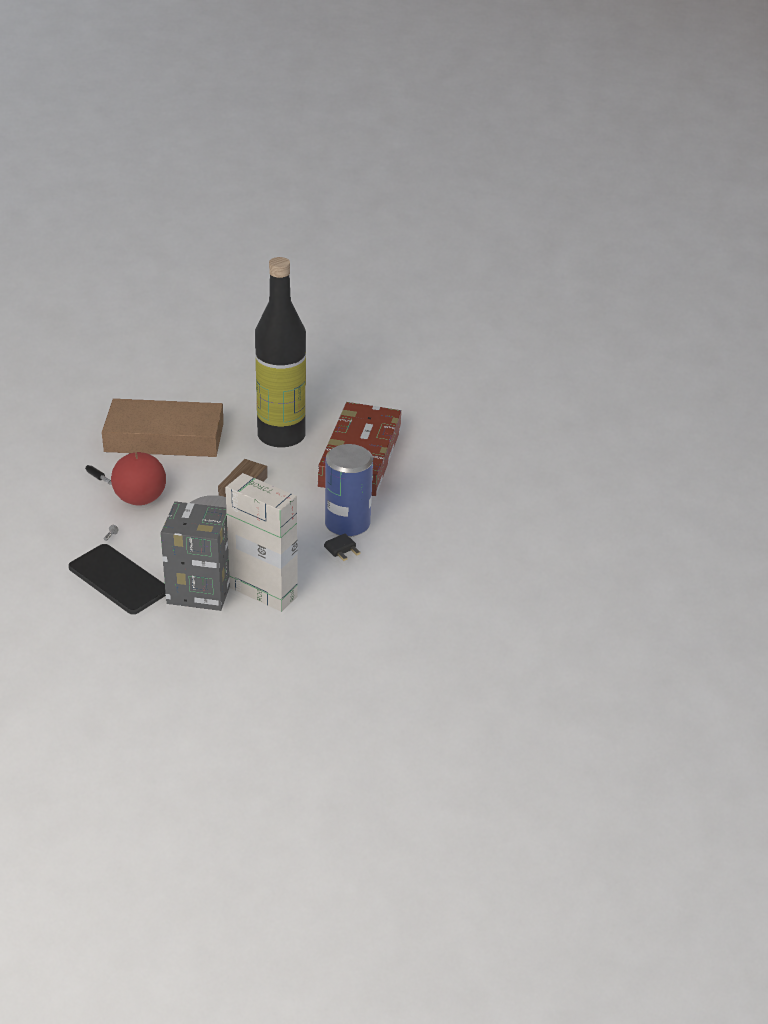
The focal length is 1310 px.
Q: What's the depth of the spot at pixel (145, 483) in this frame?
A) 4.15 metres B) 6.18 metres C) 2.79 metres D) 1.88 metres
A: D
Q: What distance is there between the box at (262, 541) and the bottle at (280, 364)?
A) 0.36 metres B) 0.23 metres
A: A
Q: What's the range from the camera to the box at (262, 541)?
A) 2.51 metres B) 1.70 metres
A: B
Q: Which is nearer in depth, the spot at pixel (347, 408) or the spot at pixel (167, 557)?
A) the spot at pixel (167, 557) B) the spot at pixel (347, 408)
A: A
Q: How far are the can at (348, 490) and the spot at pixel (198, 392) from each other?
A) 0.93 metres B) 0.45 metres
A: B
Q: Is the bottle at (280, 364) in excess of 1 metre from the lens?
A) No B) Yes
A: B
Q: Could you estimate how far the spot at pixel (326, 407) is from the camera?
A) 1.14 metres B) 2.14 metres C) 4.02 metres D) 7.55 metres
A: B
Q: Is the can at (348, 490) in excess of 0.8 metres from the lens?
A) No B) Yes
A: B
